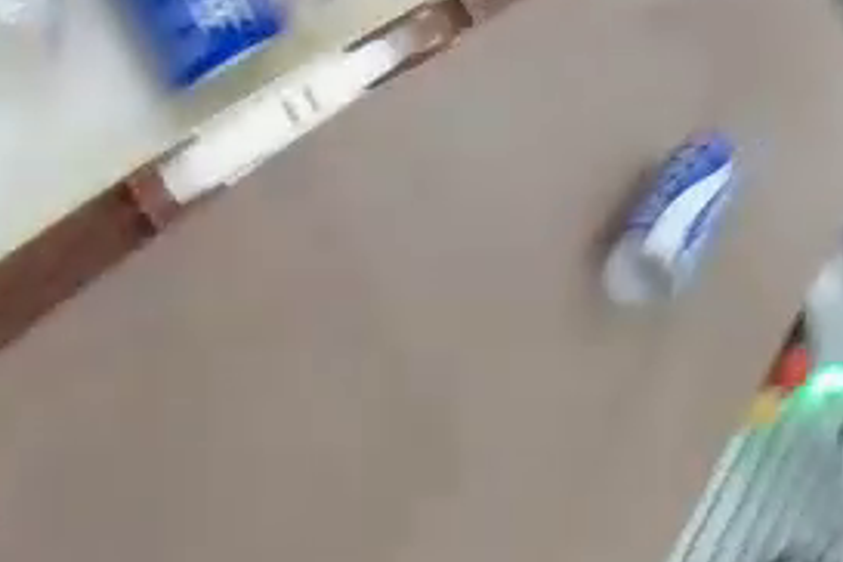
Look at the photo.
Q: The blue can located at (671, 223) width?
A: 4.9 cm
